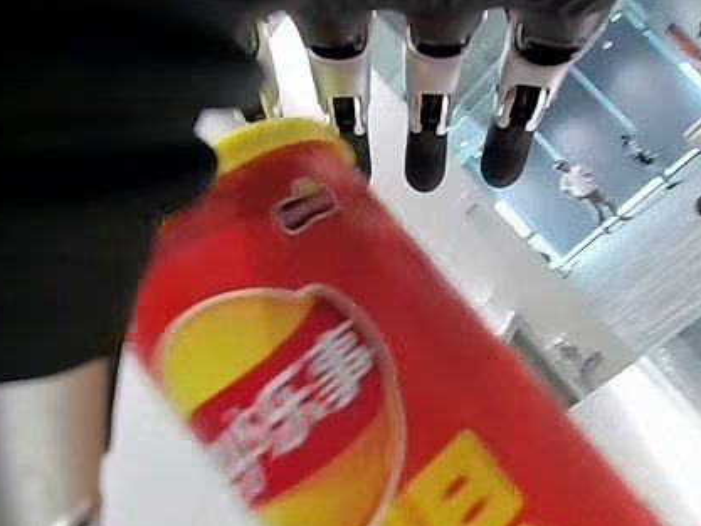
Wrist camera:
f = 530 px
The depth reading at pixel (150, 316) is 0.089 metres.
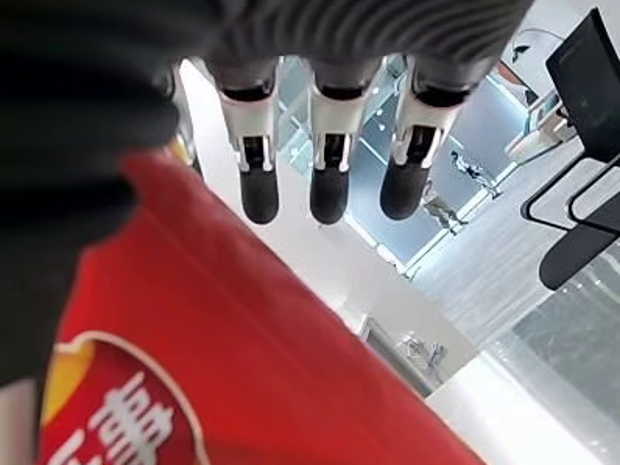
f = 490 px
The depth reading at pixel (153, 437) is 0.069 metres.
